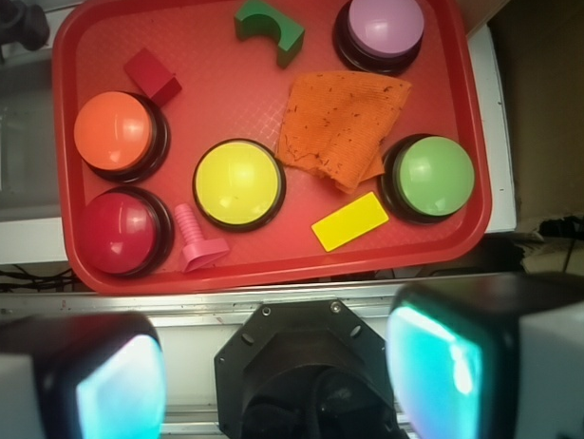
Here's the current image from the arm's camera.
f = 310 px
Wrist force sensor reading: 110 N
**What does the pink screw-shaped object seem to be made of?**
Plastic

**Length of the straight line joining the red tray at x=265, y=270 and the green button at x=427, y=177, in cm? No need to be exact. Spell it out.**
seventeen centimetres

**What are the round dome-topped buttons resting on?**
A red tray

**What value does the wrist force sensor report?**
110 N

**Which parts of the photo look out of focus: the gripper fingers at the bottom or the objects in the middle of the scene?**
The gripper fingers at the bottom look blurry, while the objects are fairly sharp.

